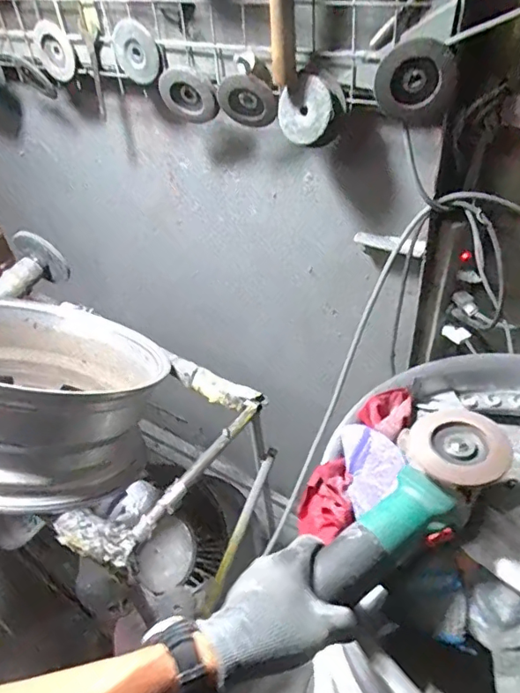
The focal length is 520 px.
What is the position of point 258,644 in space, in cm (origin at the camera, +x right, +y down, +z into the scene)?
(-0.1, 22.8, 39.5)

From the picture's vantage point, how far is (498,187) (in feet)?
2.396

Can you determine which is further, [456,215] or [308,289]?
[308,289]

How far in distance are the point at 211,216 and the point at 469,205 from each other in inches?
21.48

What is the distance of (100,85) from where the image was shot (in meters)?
0.911

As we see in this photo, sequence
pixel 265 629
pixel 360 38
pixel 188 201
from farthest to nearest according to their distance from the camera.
1. pixel 188 201
2. pixel 360 38
3. pixel 265 629

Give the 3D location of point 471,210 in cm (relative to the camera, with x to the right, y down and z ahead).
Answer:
(28.6, -18.3, 69.7)

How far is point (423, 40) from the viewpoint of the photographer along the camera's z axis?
59.0cm

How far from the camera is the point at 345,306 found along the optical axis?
0.957m

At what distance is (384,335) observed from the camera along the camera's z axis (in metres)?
0.831

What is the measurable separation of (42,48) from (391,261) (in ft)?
2.364

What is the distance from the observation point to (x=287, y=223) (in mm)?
947

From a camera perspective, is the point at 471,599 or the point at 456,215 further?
the point at 456,215

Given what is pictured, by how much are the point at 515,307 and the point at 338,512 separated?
0.463 metres

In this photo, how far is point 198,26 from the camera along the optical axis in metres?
0.760

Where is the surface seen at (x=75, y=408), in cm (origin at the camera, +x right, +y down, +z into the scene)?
(-25.3, 8.5, 70.8)

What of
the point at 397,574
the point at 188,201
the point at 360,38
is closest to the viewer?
the point at 397,574

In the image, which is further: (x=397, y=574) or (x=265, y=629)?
(x=397, y=574)

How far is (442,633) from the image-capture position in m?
0.498

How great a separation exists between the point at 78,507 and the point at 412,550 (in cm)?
47.7

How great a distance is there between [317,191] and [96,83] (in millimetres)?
430

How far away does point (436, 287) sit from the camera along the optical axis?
82.3 centimetres

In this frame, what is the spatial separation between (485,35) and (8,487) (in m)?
0.824
